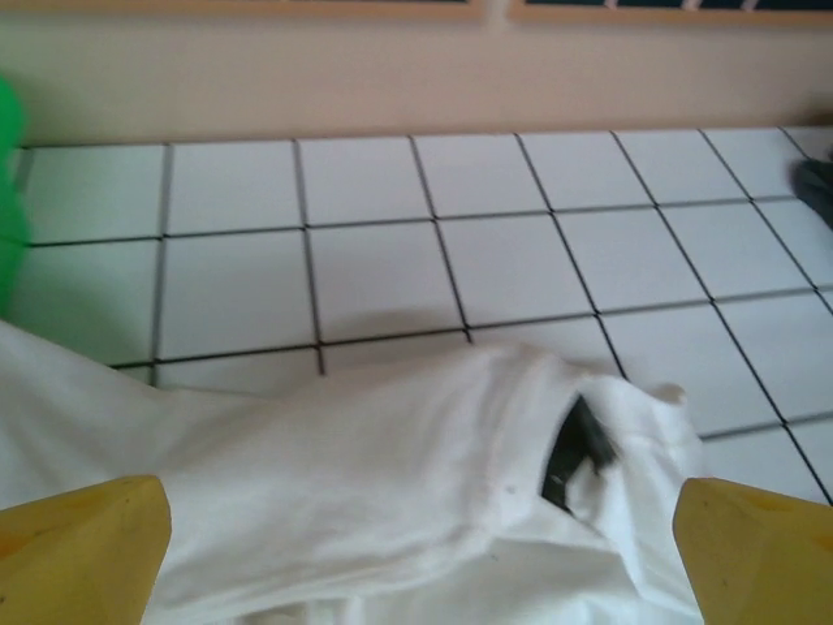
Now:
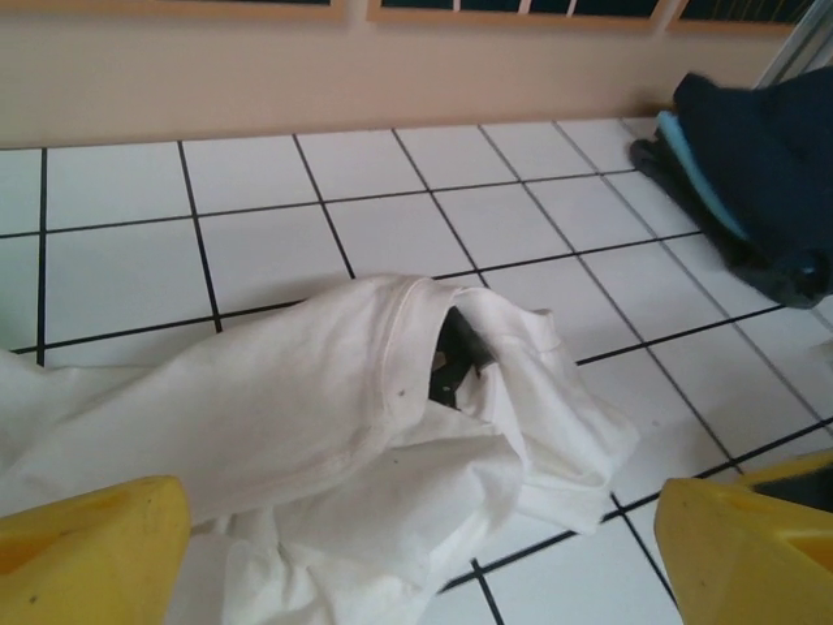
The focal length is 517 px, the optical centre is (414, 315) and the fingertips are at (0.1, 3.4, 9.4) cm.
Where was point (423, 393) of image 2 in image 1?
[533, 490]
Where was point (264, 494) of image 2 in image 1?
[353, 583]
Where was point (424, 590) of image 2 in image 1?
out of view
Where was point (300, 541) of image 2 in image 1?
out of view
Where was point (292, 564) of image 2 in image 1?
out of view
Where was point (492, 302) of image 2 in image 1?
[623, 394]
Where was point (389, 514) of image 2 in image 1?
out of view
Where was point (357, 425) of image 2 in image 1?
[459, 520]
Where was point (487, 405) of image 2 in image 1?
[604, 514]
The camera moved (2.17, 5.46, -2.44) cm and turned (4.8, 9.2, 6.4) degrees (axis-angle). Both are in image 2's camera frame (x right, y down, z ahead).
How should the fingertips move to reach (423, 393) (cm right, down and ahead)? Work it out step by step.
In image 1: (533, 490)
Lens distortion: small
Corrected for the turn = (533, 490) rotated by (-4.8, -9.2, -6.4) degrees = (472, 524)
Shift in y = 524 - 393 = 131 px
Pixels from centre = 524 - 315 = 209 px
Depth = (focal length * move down - pixels from centre * move ahead) / shift = (517 * 5.46 - 209 * (-2.44)) / 131 = (2822.82 - (-509.96)) / 131 = 3332.78 / 131 = 25.4 cm
Right of the camera = (x - centre x) * depth / focal length = (423 - 414) * 25.4 / 517 = 0.4 cm
Down from the camera = (y - centre y) * depth / focal length = (393 - 315) * 25.4 / 517 = 3.8 cm
Offset = (right, down, depth) - fingertips = (0.4, 3.8, 25.4) - (0.1, 3.4, 9.4) = (0.3, 0.4, 16.0) cm
If I closed now, would that point be between the fingertips? no
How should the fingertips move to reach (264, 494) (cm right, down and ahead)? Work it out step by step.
In image 1: (353, 583)
Lens distortion: small
Corrected for the turn = (353, 583) rotated by (-4.8, -9.2, -6.4) degrees = (297, 660)
Shift in y = 660 - 494 = 166 px
Pixels from centre = 660 - 315 = 345 px
Depth = (focal length * move down - pixels from centre * move ahead) / shift = (517 * 5.46 - 345 * (-2.44)) / 166 = (2822.82 - (-841.8)) / 166 = 3664.62 / 166 = 22.1 cm
Right of the camera = (x - centre x) * depth / focal length = (264 - 414) * 22.1 / 517 = -6.4 cm
Down from the camera = (y - centre y) * depth / focal length = (494 - 315) * 22.1 / 517 = 7.7 cm
Offset = (right, down, depth) - fingertips = (-6.4, 7.7, 22.1) - (0.1, 3.4, 9.4) = (-6.5, 4.3, 12.7) cm
If I closed now, would that point be between the fingertips? no
